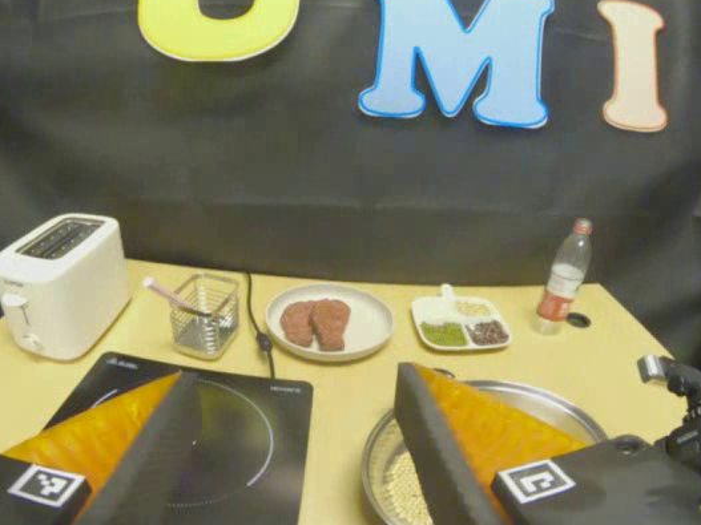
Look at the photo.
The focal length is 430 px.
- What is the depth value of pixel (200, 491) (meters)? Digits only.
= 0.36
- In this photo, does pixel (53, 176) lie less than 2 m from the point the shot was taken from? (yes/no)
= yes
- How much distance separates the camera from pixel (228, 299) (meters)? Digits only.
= 0.60
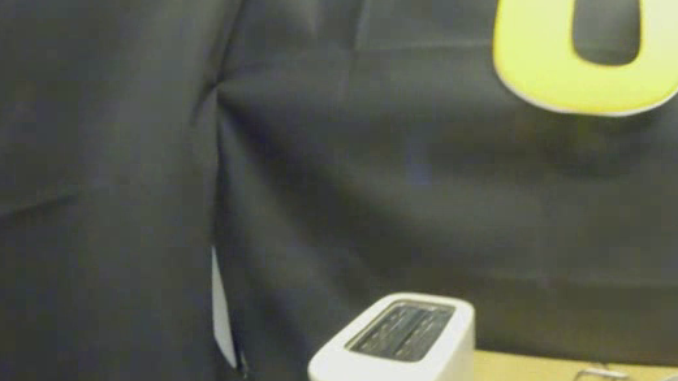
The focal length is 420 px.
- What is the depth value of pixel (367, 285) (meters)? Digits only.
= 0.75
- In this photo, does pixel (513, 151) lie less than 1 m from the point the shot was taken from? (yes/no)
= yes
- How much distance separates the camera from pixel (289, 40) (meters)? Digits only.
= 0.76
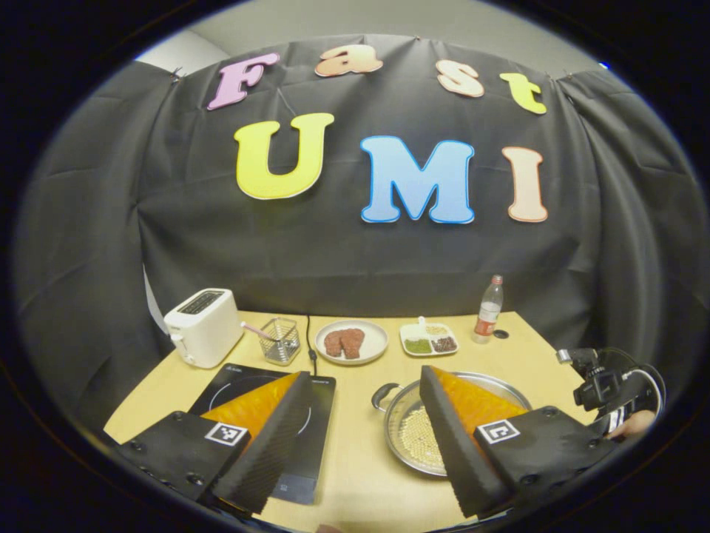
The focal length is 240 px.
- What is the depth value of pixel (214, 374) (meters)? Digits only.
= 0.50
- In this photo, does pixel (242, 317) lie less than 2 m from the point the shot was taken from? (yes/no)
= yes
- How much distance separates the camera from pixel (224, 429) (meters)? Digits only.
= 0.06
